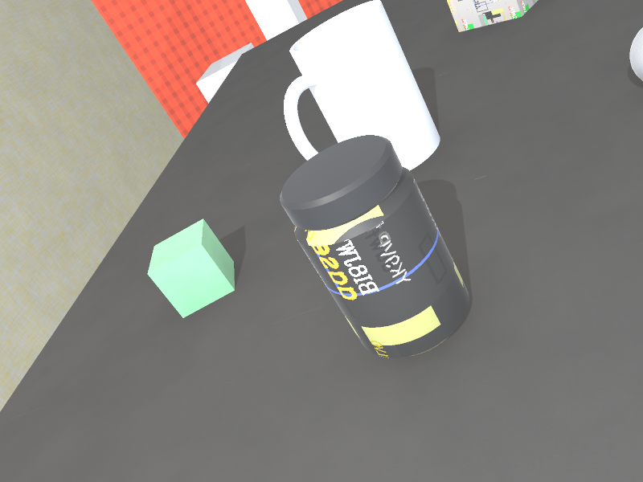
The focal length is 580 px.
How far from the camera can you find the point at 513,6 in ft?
1.956

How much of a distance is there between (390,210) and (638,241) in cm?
12.4

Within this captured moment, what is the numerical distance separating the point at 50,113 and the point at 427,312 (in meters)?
0.950

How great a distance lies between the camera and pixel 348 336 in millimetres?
317

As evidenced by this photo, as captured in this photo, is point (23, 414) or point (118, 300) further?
point (118, 300)

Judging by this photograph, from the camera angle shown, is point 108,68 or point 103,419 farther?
point 108,68

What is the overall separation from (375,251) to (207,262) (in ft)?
0.644

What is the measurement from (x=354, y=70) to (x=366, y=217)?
0.195 meters

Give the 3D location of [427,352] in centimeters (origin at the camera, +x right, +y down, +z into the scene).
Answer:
(5.1, 5.3, 27.9)

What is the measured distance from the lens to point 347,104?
1.371ft

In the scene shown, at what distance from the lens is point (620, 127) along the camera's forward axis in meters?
0.353

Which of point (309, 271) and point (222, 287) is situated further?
point (222, 287)

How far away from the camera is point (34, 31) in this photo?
1056 mm

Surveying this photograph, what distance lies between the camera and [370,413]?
10.44 inches

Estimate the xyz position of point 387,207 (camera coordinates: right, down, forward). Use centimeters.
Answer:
(2.8, -1.4, 24.1)

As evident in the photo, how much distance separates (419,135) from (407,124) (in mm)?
15

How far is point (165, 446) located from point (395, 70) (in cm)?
28.8

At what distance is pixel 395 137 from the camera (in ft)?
1.407

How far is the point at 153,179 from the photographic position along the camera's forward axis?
124.5cm

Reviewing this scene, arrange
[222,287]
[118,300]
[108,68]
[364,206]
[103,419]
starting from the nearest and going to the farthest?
[364,206]
[103,419]
[222,287]
[118,300]
[108,68]

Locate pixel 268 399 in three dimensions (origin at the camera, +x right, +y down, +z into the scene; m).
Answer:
(-0.028, 0.084, 0.307)

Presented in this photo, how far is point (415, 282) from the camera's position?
10.03 inches

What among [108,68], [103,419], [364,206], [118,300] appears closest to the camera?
[364,206]
